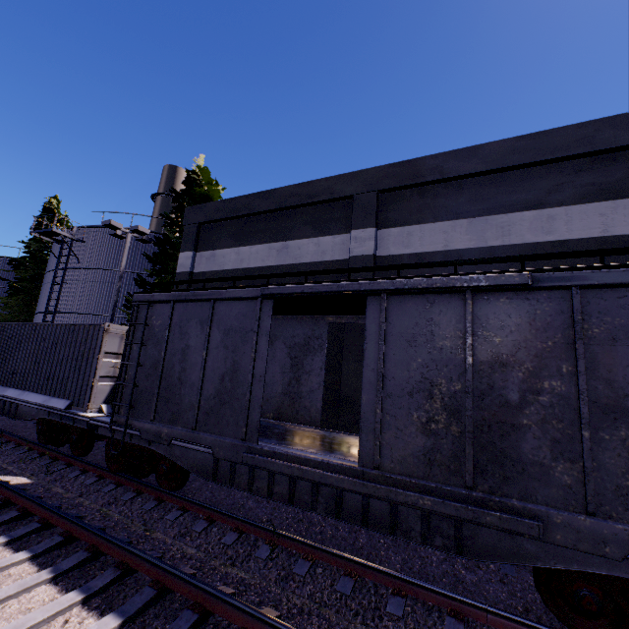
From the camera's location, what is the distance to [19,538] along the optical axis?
530cm

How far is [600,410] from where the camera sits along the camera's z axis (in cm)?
402

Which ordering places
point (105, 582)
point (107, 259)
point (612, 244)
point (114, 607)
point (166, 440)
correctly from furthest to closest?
1. point (107, 259)
2. point (612, 244)
3. point (166, 440)
4. point (105, 582)
5. point (114, 607)

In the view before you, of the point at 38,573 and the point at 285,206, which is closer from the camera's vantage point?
the point at 38,573

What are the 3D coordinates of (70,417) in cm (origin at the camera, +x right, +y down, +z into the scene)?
(-722, 304, 930)

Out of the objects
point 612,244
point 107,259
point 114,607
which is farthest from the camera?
point 107,259

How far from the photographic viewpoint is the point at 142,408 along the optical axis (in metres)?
7.64

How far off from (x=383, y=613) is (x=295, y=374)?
5.65 meters

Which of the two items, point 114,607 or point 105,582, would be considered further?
point 105,582

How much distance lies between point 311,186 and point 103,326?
9.07 m

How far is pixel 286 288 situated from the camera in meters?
6.31

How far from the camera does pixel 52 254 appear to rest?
76.9 ft

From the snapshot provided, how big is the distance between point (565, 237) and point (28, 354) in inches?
705

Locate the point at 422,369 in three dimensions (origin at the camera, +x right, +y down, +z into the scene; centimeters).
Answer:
(173, 88, 505)

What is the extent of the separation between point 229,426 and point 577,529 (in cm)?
561

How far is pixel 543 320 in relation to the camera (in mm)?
4480

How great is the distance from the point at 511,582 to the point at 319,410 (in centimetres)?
503

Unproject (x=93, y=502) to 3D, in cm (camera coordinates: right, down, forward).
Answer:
(-498, 425, 709)

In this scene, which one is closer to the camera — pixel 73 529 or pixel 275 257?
pixel 73 529

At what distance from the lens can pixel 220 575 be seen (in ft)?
16.4

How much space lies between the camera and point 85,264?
2136 cm

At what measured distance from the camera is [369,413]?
5277 mm

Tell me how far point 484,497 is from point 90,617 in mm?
5265
